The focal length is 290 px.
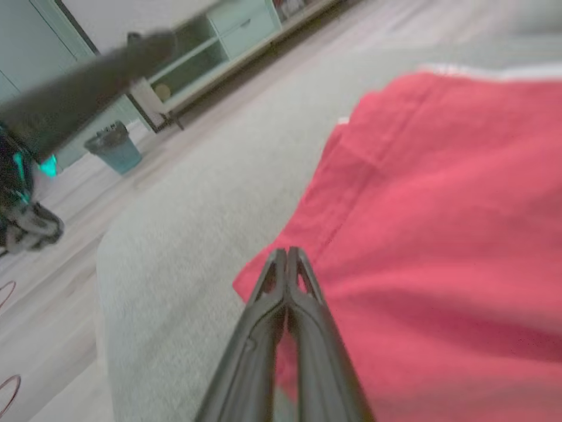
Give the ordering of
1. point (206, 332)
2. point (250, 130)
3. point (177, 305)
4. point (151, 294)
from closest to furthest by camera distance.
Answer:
1. point (206, 332)
2. point (177, 305)
3. point (151, 294)
4. point (250, 130)

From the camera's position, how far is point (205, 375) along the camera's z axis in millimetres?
160

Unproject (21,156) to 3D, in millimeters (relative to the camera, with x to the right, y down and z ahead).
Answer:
(-96, -20, 106)

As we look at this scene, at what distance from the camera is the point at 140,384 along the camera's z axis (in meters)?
0.18

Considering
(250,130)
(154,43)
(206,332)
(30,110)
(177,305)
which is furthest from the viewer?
(250,130)

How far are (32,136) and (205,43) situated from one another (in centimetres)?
220.9

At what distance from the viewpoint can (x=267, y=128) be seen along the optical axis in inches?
14.89

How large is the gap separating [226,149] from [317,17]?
242.4 centimetres

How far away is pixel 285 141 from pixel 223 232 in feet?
0.43

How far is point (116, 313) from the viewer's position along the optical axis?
0.800ft

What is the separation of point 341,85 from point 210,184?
207mm

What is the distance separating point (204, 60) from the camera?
2.04 m

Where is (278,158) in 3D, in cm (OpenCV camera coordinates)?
(-0.2, -5.2, 29.4)

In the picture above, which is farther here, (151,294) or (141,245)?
(141,245)

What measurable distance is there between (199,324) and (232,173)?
0.18 m

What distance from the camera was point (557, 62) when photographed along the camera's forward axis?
0.691 feet

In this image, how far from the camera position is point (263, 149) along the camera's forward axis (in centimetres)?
33.1

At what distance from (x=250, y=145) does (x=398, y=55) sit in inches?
8.57

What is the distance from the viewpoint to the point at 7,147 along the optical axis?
10.3 cm

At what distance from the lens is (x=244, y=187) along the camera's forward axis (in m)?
0.28

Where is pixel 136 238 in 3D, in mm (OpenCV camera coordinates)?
(-169, 32, 334)

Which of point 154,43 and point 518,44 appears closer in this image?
point 154,43

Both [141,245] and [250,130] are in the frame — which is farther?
[250,130]
